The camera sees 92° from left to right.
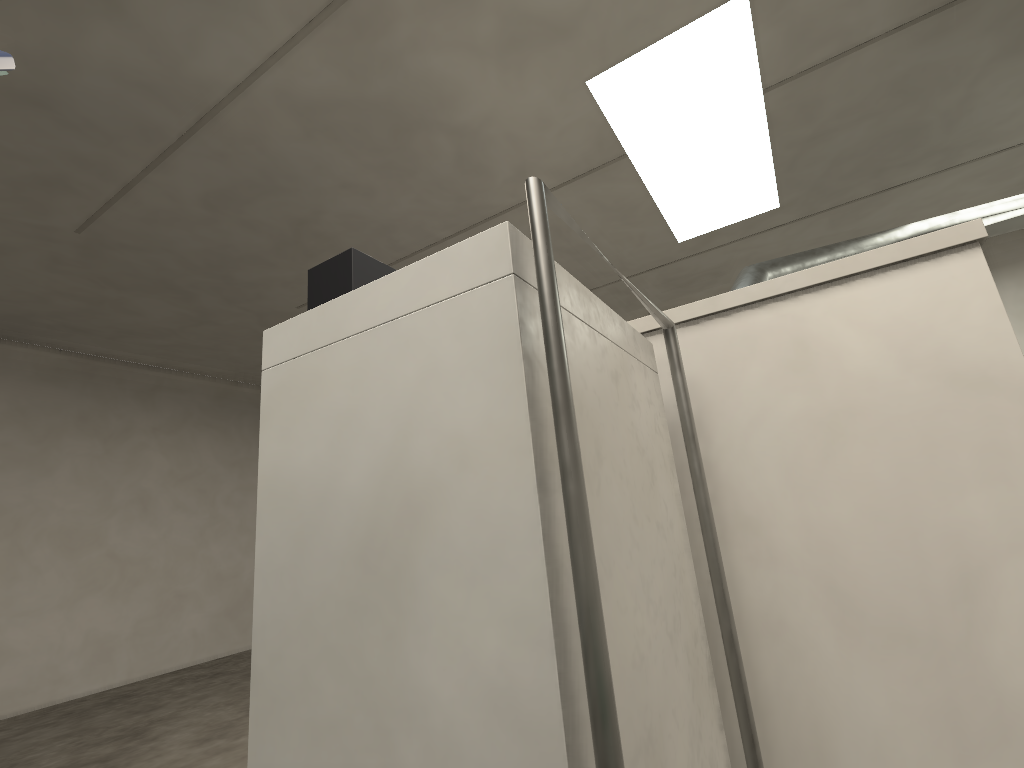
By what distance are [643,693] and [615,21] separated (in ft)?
7.74

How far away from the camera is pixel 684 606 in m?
0.84

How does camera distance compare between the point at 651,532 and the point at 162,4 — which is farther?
the point at 162,4

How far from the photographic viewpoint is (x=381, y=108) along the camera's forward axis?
2324 mm

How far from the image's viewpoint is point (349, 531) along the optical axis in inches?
24.71

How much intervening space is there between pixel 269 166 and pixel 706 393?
255.5 centimetres

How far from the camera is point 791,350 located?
107.1 centimetres

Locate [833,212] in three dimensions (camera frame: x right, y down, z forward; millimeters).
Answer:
(2351, -1254, 3605)

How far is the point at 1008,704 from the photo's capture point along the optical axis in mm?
812

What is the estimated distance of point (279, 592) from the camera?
2.223 feet

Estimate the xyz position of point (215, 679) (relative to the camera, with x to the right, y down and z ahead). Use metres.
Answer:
(-2.576, 2.568, 4.285)

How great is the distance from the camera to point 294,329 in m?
0.77

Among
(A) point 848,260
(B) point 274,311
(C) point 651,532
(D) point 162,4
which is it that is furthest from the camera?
(B) point 274,311

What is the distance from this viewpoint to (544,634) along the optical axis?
0.47 m

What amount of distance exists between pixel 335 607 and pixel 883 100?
3.43m

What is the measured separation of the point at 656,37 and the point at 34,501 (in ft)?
18.59

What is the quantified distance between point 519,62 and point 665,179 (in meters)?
1.27

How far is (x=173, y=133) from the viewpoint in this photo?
2.34 m

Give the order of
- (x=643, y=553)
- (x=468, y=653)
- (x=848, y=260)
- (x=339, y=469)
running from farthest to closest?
(x=848, y=260)
(x=643, y=553)
(x=339, y=469)
(x=468, y=653)

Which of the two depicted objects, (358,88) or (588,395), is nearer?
(588,395)

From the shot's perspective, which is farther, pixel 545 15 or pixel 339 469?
pixel 545 15

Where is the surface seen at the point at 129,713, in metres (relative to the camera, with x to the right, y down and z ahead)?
(-2.784, 2.399, 3.589)

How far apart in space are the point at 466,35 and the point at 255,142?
1189mm
